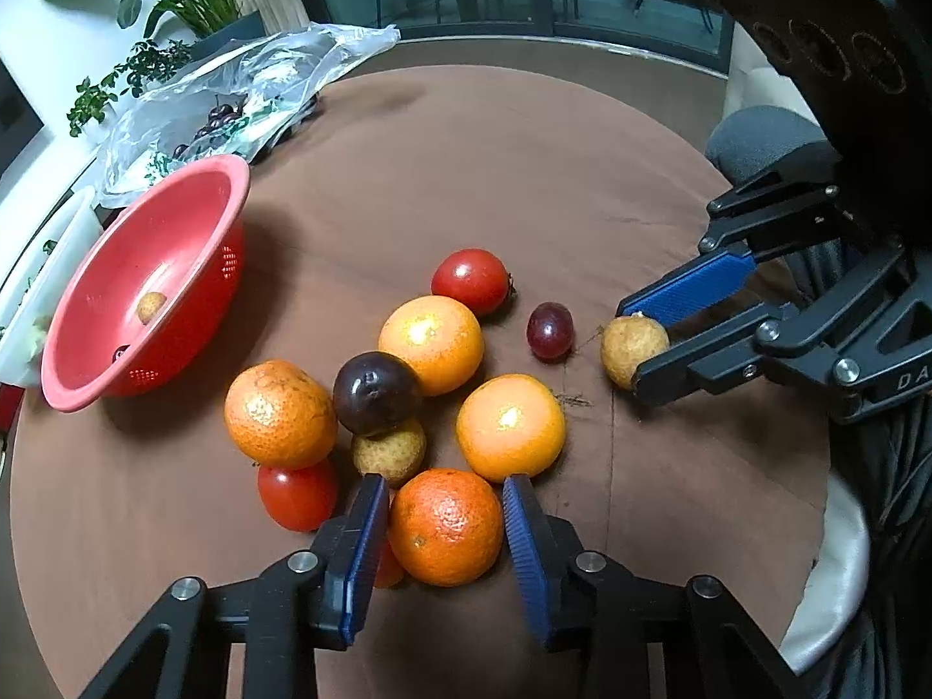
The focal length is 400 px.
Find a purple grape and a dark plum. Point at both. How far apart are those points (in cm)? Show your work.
Purple grape: at (549, 340), depth ≈ 14.7 cm
Dark plum: at (376, 393), depth ≈ 11.8 cm
Offset in the image plane ≈ 6.3 cm
Depth offset = 14.7 − 11.8 = 2.9 cm
Total distance = √(offset in the image plane² + depth offset²) = √(6.3² + 2.9²) = 6.9 cm
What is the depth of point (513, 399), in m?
0.12
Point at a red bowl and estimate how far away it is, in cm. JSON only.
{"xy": [133, 295], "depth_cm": 24.0}
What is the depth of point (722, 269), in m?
0.11
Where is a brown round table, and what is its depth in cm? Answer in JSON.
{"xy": [584, 179], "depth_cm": 20.6}
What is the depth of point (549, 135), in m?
0.23
